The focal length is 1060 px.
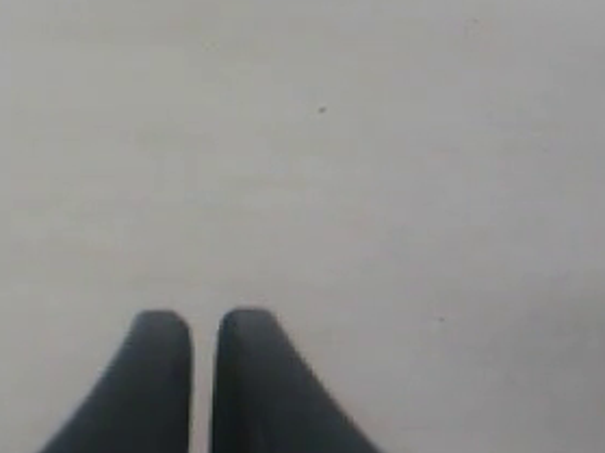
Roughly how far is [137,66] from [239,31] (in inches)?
2.88

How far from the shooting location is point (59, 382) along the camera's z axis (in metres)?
0.383

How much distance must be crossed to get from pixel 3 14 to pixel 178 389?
0.591 meters

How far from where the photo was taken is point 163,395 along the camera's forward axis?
0.309 ft

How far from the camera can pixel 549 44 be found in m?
0.626

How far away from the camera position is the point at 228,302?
424 millimetres

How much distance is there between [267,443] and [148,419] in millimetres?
10

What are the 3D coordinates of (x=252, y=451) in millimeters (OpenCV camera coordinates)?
(-4, 18, 87)

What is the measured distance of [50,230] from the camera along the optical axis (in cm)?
45.9

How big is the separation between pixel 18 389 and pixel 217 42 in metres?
0.295

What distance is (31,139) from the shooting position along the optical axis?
20.51 inches

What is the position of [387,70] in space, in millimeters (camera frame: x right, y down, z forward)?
(47, -87, 592)

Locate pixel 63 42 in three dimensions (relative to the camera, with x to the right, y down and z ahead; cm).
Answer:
(-14.0, -10.8, 61.4)

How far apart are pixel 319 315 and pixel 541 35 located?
29.1 cm

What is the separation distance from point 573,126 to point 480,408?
212 mm

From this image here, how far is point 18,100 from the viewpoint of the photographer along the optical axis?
1.816 feet

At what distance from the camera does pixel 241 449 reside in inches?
3.50

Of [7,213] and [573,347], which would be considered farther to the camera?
[7,213]

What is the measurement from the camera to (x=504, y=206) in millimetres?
486
